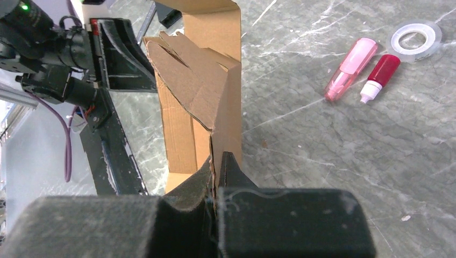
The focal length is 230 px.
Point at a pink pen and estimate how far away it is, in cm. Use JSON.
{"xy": [363, 50], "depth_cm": 28.0}
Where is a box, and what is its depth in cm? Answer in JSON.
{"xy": [195, 57], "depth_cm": 15.6}
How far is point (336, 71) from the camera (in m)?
0.29
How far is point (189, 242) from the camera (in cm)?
5.4
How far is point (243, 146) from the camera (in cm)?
34.1
